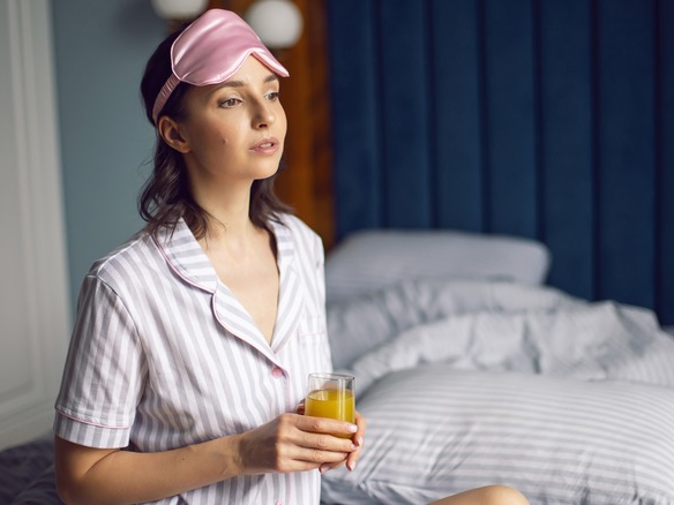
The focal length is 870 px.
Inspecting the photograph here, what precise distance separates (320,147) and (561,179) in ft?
2.88

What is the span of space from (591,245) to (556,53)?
24.5 inches

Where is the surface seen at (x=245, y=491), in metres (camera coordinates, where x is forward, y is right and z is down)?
(1.22, -0.13, 0.34)

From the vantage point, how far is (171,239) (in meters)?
1.25

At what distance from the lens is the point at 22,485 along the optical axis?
1692 mm

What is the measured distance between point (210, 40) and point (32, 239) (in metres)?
2.23

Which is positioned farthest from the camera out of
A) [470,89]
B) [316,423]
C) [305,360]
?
[470,89]

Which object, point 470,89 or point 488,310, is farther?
point 470,89

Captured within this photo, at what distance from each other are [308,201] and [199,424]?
203 centimetres

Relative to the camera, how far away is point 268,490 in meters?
1.24

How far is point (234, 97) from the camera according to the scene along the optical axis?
124 centimetres

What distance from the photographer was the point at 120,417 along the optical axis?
1167 millimetres

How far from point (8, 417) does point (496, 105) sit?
203 centimetres

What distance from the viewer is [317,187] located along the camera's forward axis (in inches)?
126

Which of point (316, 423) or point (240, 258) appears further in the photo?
point (240, 258)

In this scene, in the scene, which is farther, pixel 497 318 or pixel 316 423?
pixel 497 318

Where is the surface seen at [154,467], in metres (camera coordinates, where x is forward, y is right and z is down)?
(1.16, -0.24, 0.29)

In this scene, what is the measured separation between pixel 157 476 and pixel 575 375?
1164 millimetres

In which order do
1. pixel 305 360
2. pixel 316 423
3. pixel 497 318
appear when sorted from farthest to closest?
pixel 497 318
pixel 305 360
pixel 316 423

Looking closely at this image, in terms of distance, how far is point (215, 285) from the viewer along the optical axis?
4.06ft

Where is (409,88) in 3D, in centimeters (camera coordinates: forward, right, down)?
(298, 25, -56)

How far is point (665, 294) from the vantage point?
8.76 feet

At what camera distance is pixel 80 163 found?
338 centimetres
